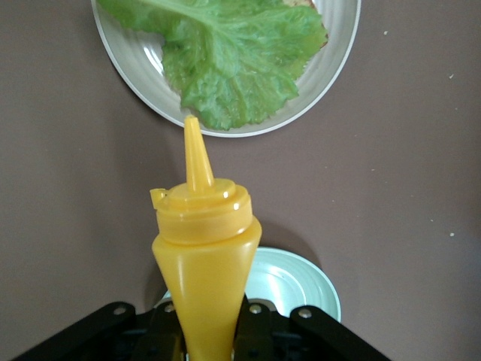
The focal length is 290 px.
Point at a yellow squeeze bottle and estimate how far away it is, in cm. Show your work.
Location: (206, 244)
Edges: (154, 240), (260, 236)
Apparent size = √((260 - 154)² + (240 - 236)²) = 106 px
Physical size ≈ 3.9 cm
Depth = focal length · physical size / apparent size = 290 · 3.9 / 106 = 10.7 cm
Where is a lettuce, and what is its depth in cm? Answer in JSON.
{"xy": [236, 54], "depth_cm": 21.2}
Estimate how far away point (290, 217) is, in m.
0.302
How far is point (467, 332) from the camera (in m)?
0.386
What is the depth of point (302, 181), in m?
0.292
